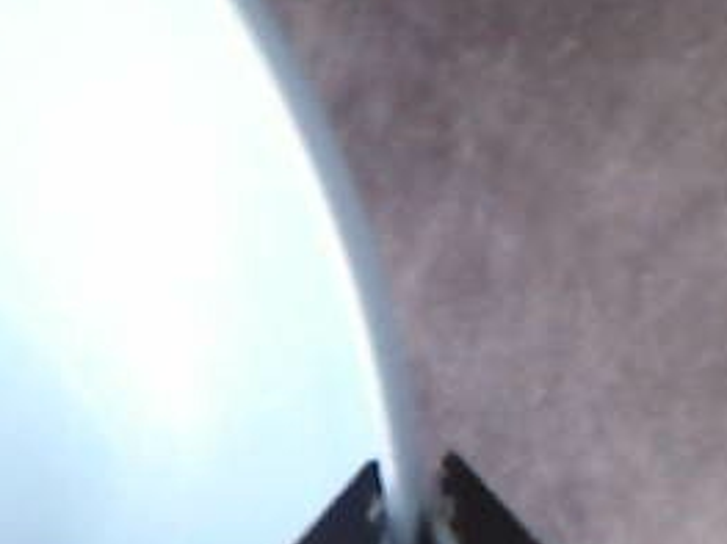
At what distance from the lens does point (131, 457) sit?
0.17 metres

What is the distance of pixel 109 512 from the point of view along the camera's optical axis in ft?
0.55

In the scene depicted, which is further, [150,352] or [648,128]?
[648,128]

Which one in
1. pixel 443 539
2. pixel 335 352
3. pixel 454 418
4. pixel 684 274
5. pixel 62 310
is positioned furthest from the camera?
pixel 454 418

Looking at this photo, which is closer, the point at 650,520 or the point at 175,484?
the point at 175,484

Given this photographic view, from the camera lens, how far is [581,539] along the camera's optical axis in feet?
0.87

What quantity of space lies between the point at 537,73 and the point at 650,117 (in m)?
0.03

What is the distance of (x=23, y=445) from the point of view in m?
0.17

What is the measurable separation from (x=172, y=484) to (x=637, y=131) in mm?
137

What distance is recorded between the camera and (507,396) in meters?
0.27

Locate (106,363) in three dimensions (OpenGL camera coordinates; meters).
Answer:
(-0.034, -0.012, -0.165)

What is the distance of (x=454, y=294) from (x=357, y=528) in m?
0.17

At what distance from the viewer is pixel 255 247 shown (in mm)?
148

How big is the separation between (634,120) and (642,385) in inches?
2.17

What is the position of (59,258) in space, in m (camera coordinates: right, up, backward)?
(-0.040, 0.002, -0.166)

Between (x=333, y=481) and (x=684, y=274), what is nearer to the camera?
(x=333, y=481)

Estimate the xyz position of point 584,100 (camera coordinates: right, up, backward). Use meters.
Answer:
(0.047, 0.036, -0.262)

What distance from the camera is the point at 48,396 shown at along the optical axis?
171 mm

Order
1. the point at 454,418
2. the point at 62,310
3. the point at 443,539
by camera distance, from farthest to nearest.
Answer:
the point at 454,418, the point at 62,310, the point at 443,539

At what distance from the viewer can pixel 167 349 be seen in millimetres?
159

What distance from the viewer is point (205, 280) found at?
0.15m
